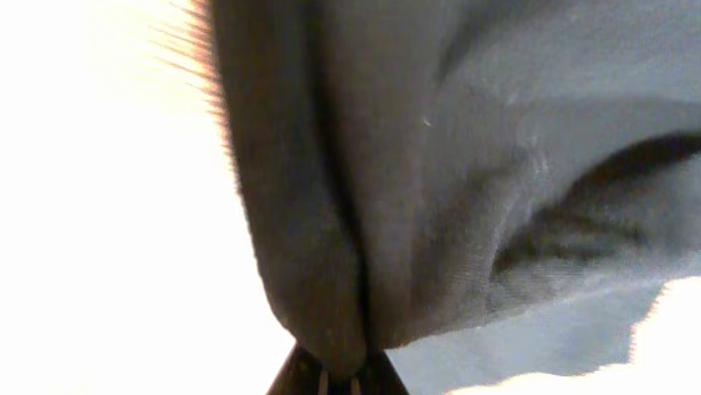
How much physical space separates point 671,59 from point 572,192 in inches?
2.16

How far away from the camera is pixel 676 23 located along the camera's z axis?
5.40 inches

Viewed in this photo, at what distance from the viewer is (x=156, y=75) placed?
0.430 ft

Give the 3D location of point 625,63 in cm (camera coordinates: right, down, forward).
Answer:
(9.2, -4.5, 14.3)

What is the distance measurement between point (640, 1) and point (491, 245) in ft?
0.314

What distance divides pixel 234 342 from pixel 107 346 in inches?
2.08

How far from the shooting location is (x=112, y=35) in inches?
4.90

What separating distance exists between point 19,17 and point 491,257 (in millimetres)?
180

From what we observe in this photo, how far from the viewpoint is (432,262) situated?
17.5 centimetres

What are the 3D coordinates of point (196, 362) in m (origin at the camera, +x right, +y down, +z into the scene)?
(-0.067, 0.072, 0.187)

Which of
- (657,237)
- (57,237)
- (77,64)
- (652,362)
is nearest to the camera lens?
(77,64)

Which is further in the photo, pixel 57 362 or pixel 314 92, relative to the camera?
pixel 57 362

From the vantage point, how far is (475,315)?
0.635 feet

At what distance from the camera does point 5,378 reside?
18.2cm

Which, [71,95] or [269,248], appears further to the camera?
[269,248]

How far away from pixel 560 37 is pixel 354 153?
76 millimetres

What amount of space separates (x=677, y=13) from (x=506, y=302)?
123 millimetres

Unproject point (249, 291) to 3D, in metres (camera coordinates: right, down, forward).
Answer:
(-0.040, 0.038, 0.172)

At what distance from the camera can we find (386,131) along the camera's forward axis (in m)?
0.146

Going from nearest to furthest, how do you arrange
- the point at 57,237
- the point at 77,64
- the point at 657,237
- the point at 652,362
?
the point at 77,64 < the point at 57,237 < the point at 657,237 < the point at 652,362

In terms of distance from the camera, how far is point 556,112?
151mm

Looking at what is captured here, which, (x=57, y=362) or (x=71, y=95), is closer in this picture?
(x=71, y=95)

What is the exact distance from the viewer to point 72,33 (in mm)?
123
